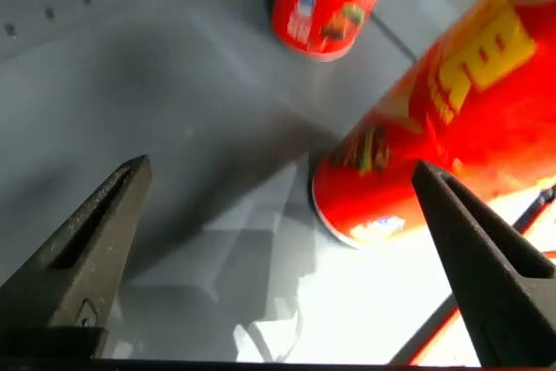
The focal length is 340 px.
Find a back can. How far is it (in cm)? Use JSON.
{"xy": [321, 21], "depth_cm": 22.2}
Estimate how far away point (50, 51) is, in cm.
21.4
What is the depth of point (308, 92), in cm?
24.2
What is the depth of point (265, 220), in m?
0.208
